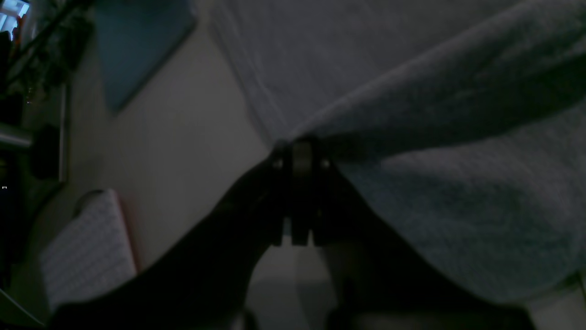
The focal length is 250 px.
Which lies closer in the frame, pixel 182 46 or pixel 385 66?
pixel 385 66

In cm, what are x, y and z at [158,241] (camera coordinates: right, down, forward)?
(-17.4, 9.2, 30.9)

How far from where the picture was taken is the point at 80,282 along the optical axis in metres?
0.35

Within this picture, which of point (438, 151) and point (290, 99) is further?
point (290, 99)

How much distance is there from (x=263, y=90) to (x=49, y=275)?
19.30 inches

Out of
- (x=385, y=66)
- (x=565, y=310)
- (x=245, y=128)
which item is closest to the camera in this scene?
(x=565, y=310)

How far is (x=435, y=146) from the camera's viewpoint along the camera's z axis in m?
0.15

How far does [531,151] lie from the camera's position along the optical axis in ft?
0.42

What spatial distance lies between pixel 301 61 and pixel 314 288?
193 mm

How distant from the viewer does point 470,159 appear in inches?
5.46

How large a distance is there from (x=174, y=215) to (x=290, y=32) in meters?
0.24

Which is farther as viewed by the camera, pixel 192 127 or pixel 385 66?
pixel 192 127

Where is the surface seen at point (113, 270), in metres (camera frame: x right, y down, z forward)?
(-0.234, 0.130, 0.312)

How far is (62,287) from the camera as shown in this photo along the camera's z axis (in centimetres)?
38.4

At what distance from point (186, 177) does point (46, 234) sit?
467mm

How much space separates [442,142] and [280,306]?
17.9 cm

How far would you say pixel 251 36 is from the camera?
0.26m

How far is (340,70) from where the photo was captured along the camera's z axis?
20.3 centimetres

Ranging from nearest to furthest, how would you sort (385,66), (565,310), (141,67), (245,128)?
(565,310)
(385,66)
(245,128)
(141,67)

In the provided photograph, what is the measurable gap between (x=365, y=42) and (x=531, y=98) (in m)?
0.11

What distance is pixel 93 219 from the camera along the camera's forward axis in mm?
338

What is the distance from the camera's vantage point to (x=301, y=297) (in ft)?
0.66

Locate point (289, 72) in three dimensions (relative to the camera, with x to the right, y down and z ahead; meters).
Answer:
(-0.008, -0.088, 0.230)
